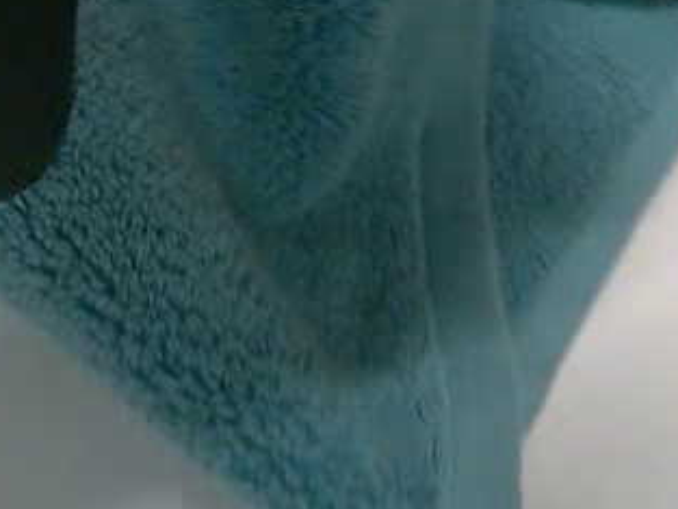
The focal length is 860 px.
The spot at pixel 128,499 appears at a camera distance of 16 cm.
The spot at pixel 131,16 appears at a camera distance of 18 cm.
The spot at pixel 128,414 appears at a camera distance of 16 cm.
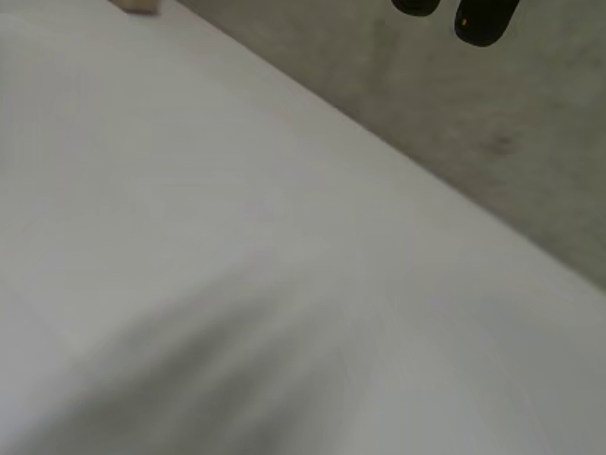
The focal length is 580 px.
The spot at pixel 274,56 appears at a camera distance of 77 cm.
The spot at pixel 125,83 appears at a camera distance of 49 cm.
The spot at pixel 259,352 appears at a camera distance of 31 cm.
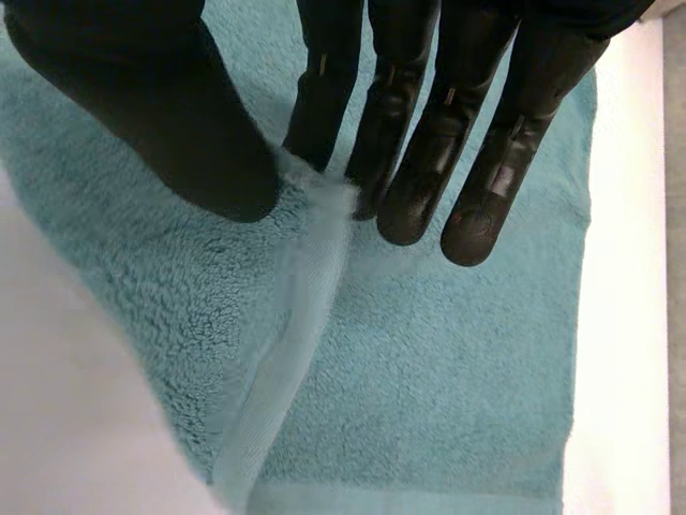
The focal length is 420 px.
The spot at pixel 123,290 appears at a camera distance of 16 cm.
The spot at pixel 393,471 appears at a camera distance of 21 cm.
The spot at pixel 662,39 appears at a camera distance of 65 cm.
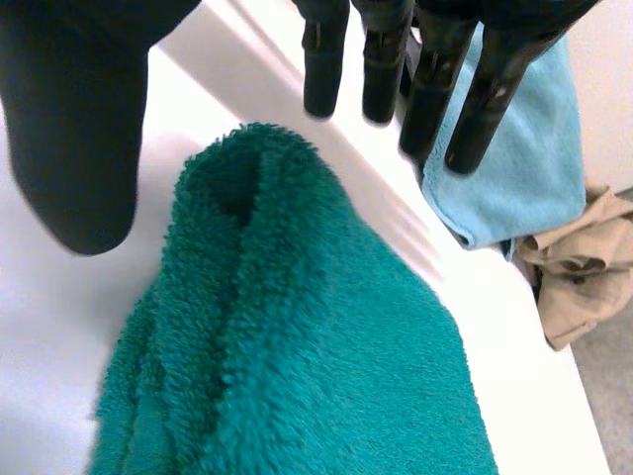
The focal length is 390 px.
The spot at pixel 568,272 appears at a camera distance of 55 cm.
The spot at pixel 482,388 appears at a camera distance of 33 cm.
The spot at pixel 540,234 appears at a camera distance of 51 cm.
